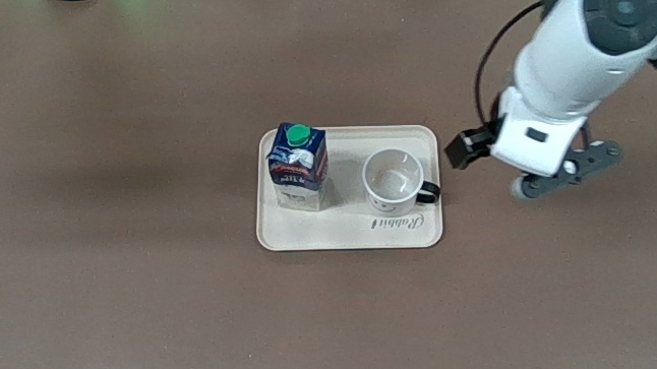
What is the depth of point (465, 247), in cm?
109.9
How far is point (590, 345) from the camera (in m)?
1.039
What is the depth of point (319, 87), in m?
1.209
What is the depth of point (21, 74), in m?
1.233
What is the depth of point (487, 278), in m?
1.077
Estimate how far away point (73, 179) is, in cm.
115.8
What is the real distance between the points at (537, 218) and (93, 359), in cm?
74.7
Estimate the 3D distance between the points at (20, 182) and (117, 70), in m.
0.262
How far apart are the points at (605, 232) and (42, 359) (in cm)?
92.5
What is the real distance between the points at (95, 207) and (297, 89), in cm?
40.6
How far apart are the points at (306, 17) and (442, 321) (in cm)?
61.0
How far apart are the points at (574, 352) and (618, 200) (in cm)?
27.2
